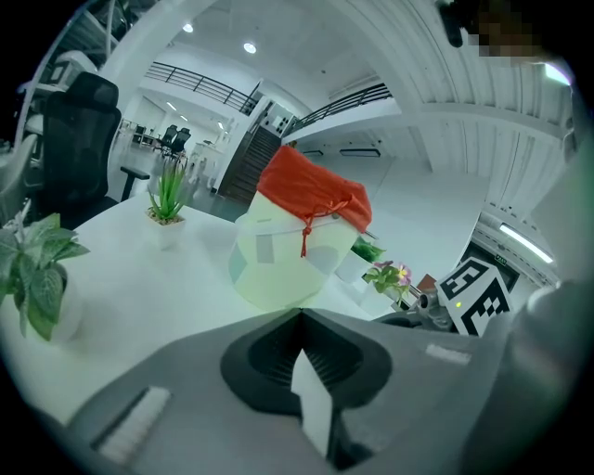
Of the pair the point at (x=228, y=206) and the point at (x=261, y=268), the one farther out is the point at (x=228, y=206).
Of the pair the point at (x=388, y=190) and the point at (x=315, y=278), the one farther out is the point at (x=388, y=190).
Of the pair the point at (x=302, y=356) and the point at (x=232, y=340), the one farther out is the point at (x=302, y=356).
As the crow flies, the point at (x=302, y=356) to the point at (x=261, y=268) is 12.4 centimetres.
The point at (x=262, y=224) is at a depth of 15.8 centimetres.
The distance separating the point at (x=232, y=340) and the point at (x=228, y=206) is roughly 244.9 centimetres.
